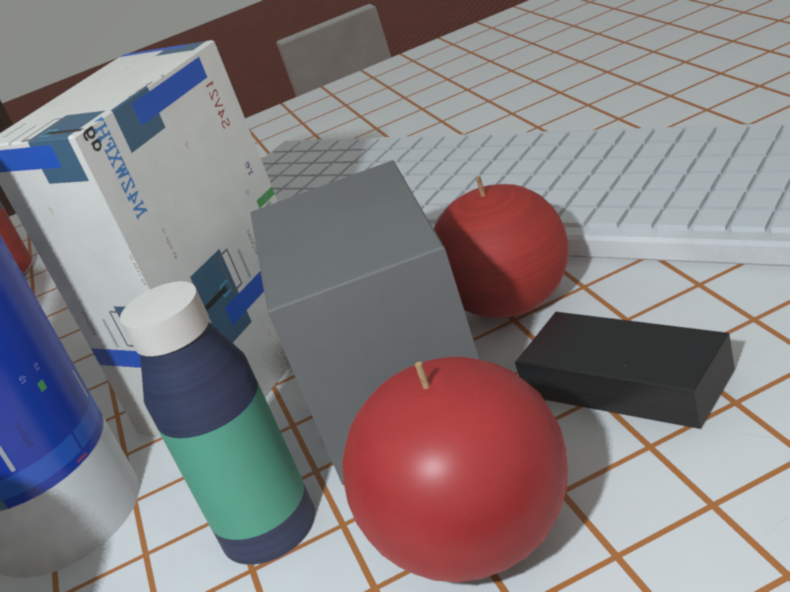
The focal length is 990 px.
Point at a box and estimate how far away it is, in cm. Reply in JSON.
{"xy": [356, 292], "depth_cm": 39.3}
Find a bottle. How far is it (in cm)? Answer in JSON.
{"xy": [217, 426], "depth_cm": 37.5}
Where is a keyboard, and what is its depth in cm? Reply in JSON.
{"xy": [593, 183], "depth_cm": 56.8}
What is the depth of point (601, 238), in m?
0.523
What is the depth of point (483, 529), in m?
0.328
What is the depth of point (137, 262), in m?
0.436
